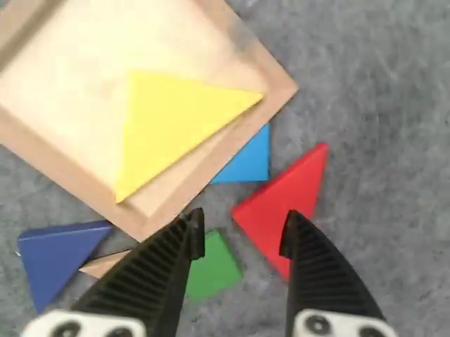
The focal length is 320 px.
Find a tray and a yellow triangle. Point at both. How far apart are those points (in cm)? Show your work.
Tray: pixel (57, 84), depth ≈ 15.3 cm
Yellow triangle: pixel (172, 123), depth ≈ 16.0 cm
Gap in the image plane ≈ 5.7 cm
Depth gap = 16.0 - 15.3 = 0.7 cm
Straight-line distance = √(gap in the image plane² + depth gap²) = √(5.7² + 0.7²) = 5.7 cm
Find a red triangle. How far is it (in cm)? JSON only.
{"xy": [285, 200], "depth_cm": 18.3}
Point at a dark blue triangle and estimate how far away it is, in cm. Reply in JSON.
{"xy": [53, 256], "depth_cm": 16.5}
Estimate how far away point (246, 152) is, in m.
0.173
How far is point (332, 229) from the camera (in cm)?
20.3
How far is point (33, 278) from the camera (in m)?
0.166
